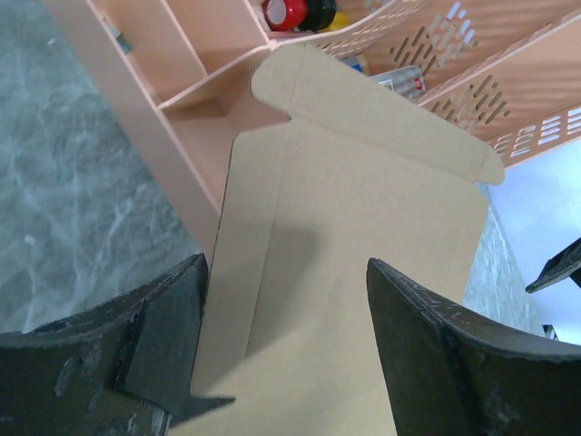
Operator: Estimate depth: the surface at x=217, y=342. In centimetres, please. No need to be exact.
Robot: 15
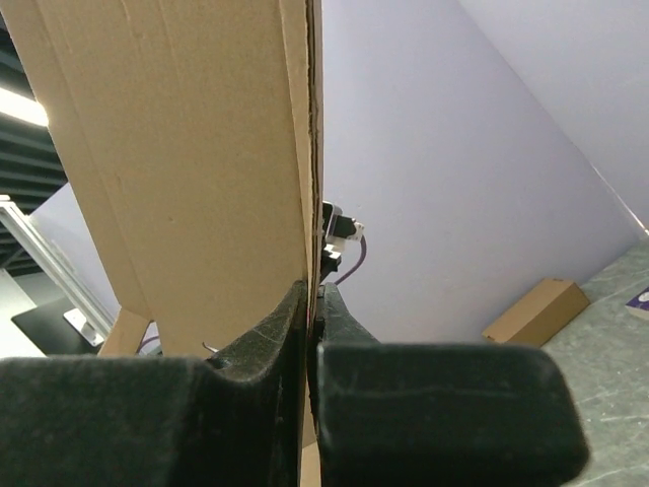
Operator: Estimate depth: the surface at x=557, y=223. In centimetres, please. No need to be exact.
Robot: 84
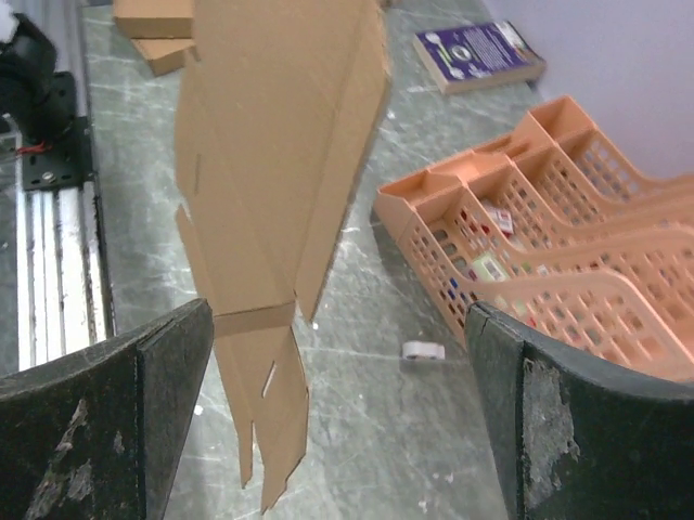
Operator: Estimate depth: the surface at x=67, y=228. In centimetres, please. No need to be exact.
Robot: 53
